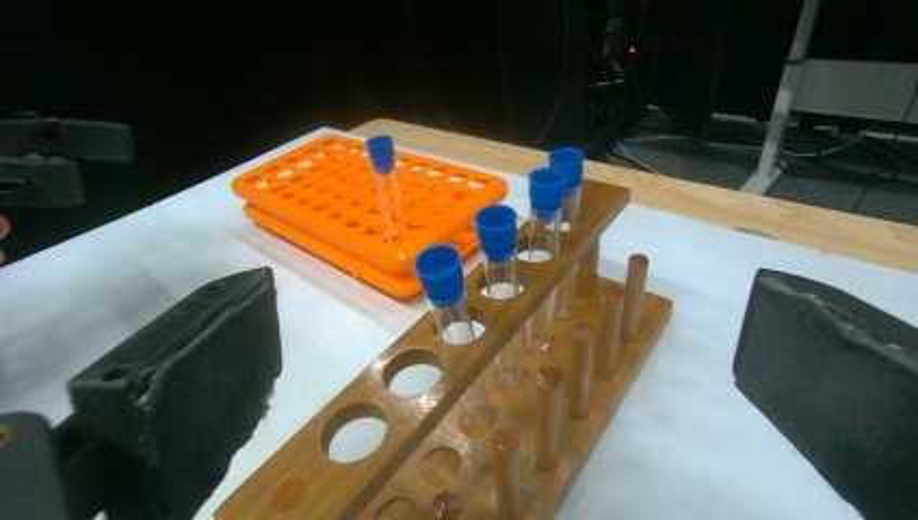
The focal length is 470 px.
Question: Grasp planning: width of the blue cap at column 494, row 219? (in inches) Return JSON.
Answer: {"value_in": 0.5}

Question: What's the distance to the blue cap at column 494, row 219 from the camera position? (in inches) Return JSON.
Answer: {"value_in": 7.4}

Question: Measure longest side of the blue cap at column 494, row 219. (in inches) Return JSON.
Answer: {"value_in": 0.9}

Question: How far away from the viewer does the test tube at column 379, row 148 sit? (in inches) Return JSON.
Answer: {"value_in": 10.9}

